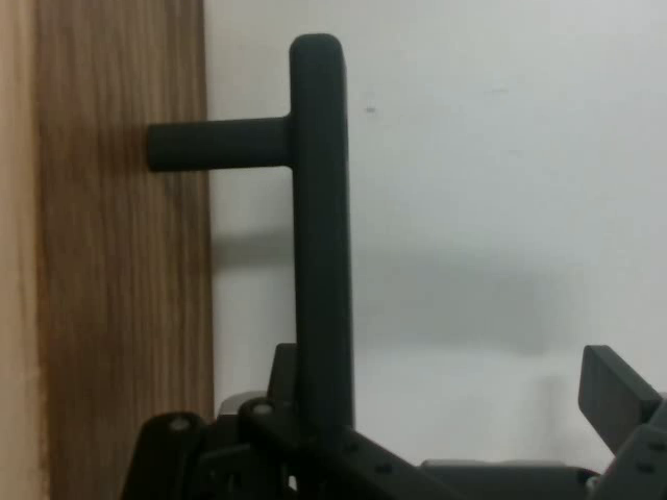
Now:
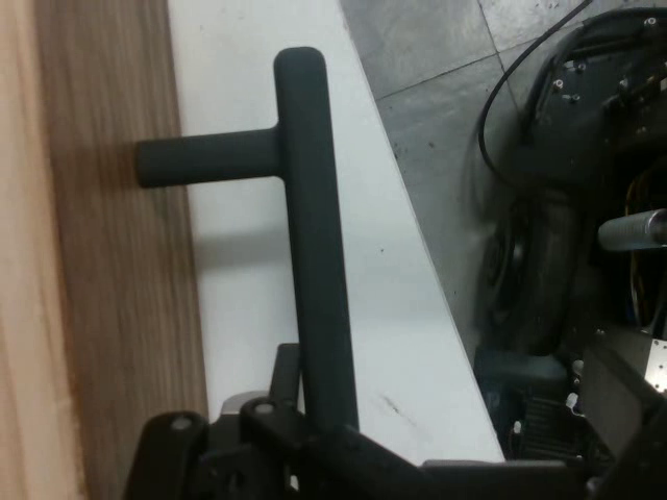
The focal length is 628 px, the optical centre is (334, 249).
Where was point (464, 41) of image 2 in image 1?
out of view
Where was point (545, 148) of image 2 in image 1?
out of view
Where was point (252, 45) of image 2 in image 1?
out of view
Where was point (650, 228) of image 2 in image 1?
out of view
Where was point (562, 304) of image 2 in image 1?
out of view
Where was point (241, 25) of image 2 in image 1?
out of view
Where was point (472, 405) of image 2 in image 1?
out of view
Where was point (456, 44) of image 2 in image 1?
out of view
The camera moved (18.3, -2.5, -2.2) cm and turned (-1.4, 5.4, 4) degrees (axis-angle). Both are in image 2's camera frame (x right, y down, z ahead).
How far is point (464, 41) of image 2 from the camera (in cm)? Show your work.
Same point in image 1: out of view, so can't triangulate
Depth ~ 86.0 cm
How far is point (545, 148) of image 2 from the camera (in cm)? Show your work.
Same point in image 1: out of view, so can't triangulate
Depth ~ 78.1 cm
